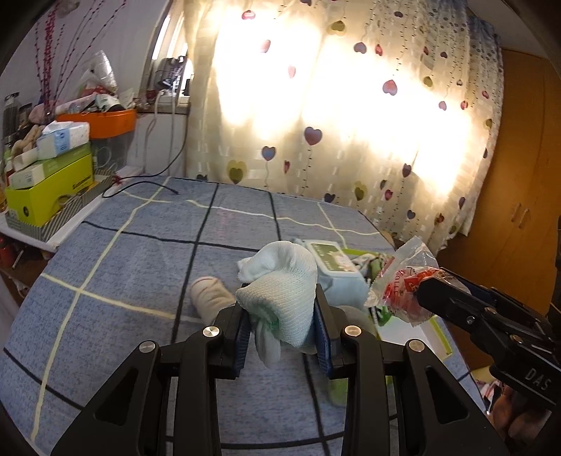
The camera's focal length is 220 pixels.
I'm wondering whether the pale sock is less wide than 1.7 cm.
(A) No (B) Yes
(A)
How much distance separates the camera from the pale sock?
(A) 4.1 cm (B) 19.3 cm (C) 8.9 cm
(C)
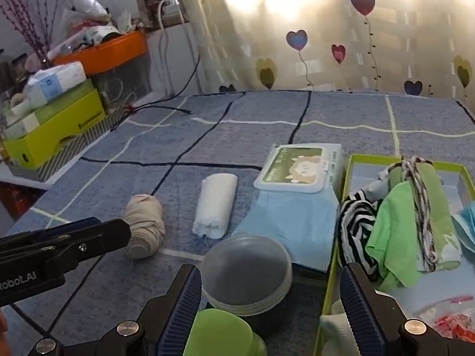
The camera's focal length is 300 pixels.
I'm wondering whether the white rolled towel is less wide than 8.3 cm.
(A) Yes (B) No
(A)
How much distance separates the camera from the green-rimmed box?
(A) 53.1 cm (B) 140.3 cm (C) 32.7 cm (D) 86.3 cm
(C)
